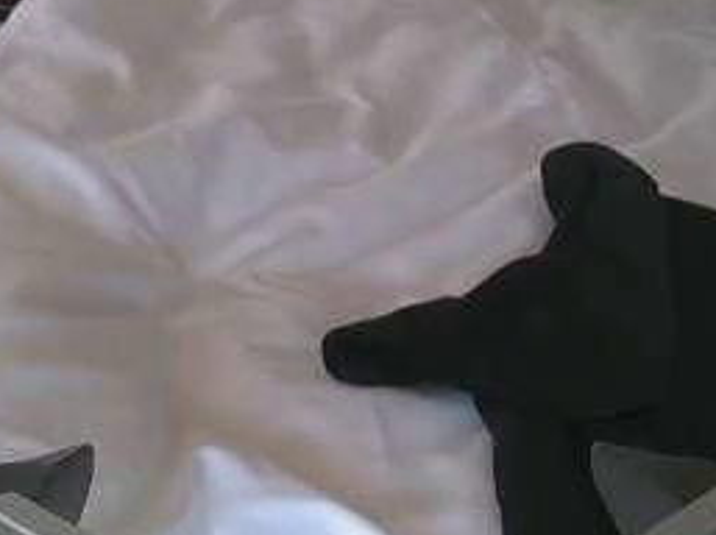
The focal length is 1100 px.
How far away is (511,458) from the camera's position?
0.440m

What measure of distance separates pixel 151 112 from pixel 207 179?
0.100 m

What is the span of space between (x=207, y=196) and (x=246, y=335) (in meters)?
0.150

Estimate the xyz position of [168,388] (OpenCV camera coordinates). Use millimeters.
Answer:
(-80, 51, 462)

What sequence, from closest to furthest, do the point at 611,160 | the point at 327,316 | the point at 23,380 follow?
1. the point at 23,380
2. the point at 327,316
3. the point at 611,160

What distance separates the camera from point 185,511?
1.226 ft

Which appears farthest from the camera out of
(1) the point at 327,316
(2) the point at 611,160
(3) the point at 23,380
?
(2) the point at 611,160

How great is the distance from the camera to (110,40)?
0.874 m

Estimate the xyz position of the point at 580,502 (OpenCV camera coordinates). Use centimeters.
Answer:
(8.4, 8.9, 42.7)

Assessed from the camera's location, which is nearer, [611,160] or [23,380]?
[23,380]

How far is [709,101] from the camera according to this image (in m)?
1.064

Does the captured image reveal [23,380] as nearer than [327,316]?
Yes

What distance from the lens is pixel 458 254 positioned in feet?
2.136

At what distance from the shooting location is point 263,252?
2.058 ft

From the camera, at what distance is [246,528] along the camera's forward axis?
1.258ft

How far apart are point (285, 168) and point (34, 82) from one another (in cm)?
18.7

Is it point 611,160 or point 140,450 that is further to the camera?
point 611,160

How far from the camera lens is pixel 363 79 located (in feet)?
3.081

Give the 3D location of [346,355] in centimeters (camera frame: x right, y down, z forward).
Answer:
(-0.6, 3.9, 49.6)

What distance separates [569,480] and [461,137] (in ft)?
1.357

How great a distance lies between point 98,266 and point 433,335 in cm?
16.0

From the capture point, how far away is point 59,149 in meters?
0.601

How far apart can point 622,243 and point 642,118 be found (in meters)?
0.416
